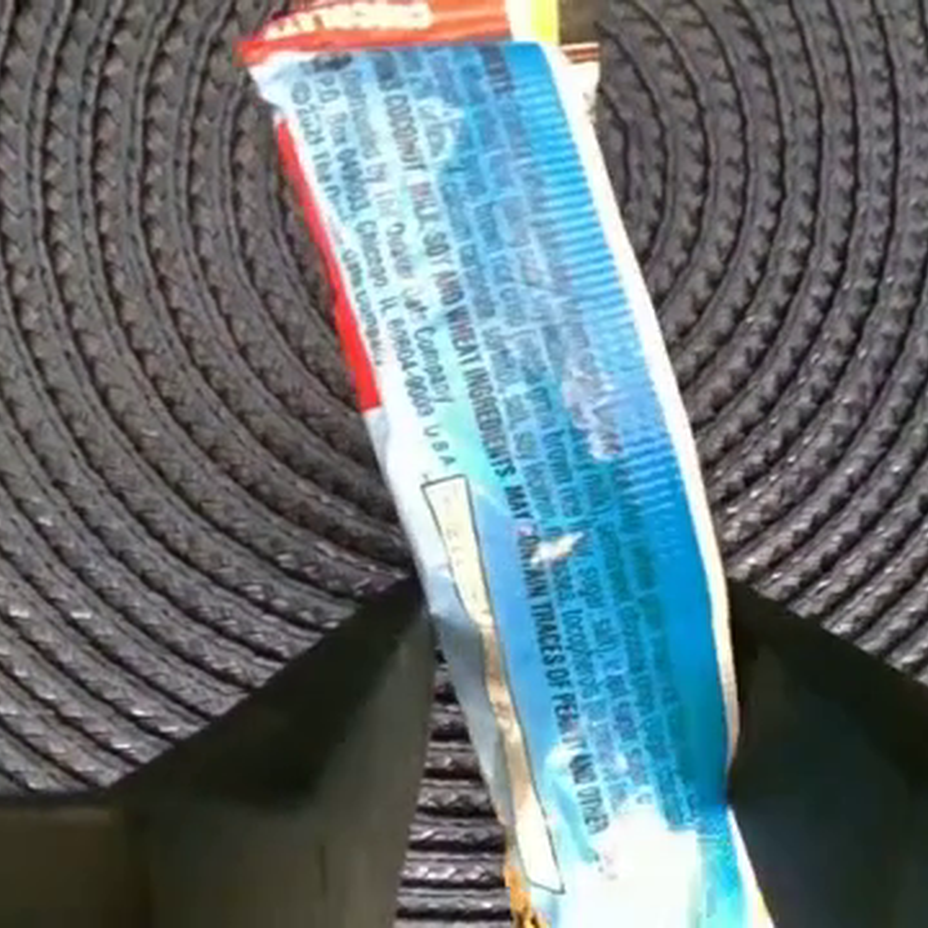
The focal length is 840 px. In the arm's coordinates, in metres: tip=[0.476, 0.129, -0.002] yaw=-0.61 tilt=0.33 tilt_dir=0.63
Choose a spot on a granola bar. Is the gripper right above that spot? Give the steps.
Granola bar: pixel (532, 491)
Spot straight below the gripper: (562, 608)
Offset right in the picture ≈ -0.008 m
Offset up in the picture ≈ 0.016 m
Picture right, in the arm's axes = (cos(yaw), sin(yaw)) = (cos(-0.61), sin(-0.61)) = (0.820, -0.573)
Picture up, in the arm's axes = (-sin(yaw), cos(yaw)) = (0.573, 0.820)
Move = offset right × picture right + offset up × picture up = -0.008 × (0.820, -0.573) + 0.016 × (0.573, 0.820) = (0.003, 0.018) m
Goal = tip + move = (0.476, 0.129) + (0.003, 0.018) = (0.479, 0.147) m
Distance to move = √(0.003² + 0.018²) = 0.018 m
Lined up (within 0.02 m)? 0.018 < 0.02, so yes
